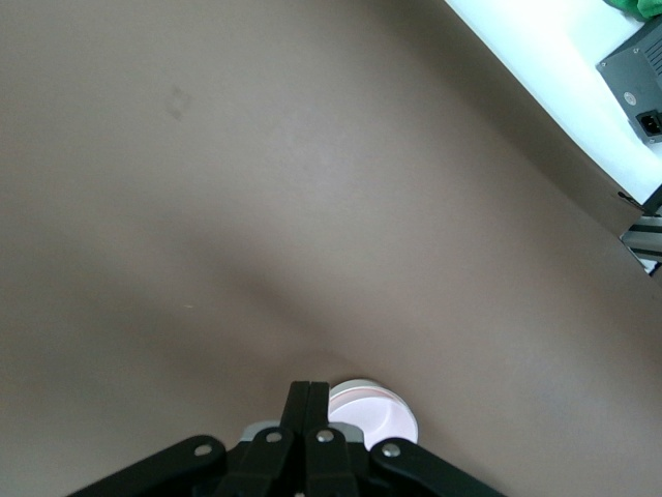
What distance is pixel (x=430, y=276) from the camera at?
470 millimeters.
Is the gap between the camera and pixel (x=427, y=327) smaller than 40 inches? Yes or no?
Yes.
